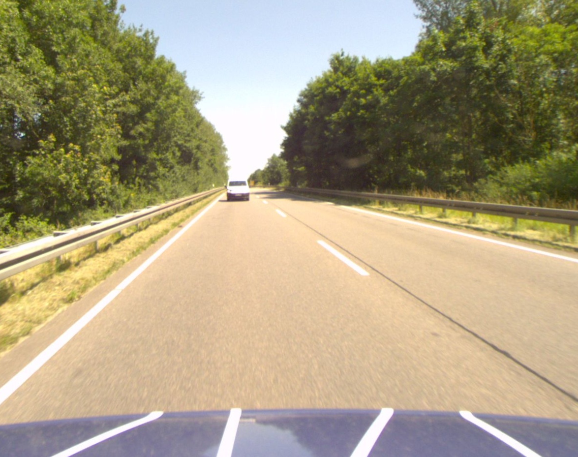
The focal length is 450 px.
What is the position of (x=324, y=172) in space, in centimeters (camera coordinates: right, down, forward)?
(344, -615, 4936)

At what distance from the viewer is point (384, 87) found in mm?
29279

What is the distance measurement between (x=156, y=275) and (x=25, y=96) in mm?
10283

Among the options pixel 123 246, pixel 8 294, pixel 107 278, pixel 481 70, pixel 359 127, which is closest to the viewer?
pixel 8 294

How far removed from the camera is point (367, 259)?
9.42m

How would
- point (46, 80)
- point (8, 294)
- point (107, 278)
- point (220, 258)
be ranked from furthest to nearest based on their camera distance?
point (46, 80) > point (220, 258) > point (107, 278) > point (8, 294)

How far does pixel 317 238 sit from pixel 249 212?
36.8 feet

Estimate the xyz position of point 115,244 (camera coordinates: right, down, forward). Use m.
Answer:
(-4.39, 0.40, 10.79)

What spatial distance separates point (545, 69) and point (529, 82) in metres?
2.18

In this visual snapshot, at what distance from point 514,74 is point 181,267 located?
22.1m

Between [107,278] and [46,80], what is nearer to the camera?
[107,278]

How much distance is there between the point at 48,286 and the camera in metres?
6.58

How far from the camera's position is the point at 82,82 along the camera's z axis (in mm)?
16411

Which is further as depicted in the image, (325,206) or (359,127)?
(359,127)

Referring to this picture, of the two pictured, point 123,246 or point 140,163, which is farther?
point 140,163

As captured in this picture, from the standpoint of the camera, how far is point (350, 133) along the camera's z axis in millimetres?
36566

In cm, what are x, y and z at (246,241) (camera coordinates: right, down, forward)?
(-128, 34, 1229)

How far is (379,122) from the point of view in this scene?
3001 cm

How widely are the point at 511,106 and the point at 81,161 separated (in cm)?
2252

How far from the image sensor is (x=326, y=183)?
177ft

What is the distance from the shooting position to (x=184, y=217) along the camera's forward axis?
770 inches

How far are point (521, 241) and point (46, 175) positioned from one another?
15.2 metres

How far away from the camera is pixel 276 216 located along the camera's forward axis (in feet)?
66.5
